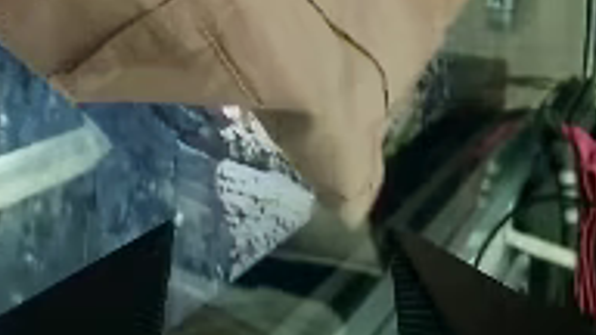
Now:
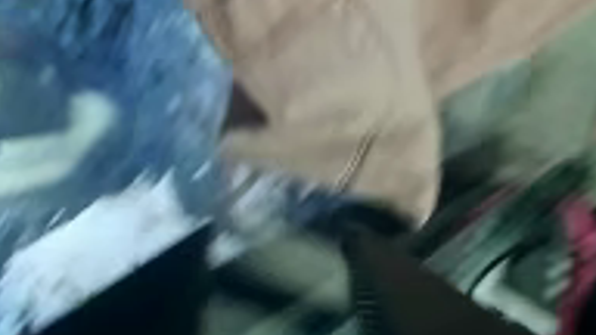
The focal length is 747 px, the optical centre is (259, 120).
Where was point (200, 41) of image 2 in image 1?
moved
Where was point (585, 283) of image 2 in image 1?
out of view
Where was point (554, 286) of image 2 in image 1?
[567, 223]
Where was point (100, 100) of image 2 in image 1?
moved
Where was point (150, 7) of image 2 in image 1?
moved
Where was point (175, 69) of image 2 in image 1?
moved
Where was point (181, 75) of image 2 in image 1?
moved
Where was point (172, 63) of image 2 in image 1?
moved
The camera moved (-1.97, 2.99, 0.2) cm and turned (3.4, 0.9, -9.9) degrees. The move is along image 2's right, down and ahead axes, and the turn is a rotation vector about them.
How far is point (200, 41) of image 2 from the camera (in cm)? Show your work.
Same point in image 1: it moved, so can't triangulate
Depth ≈ 23.4 cm
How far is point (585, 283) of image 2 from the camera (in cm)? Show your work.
Same point in image 1: out of view, so can't triangulate
Depth ≈ 66.3 cm
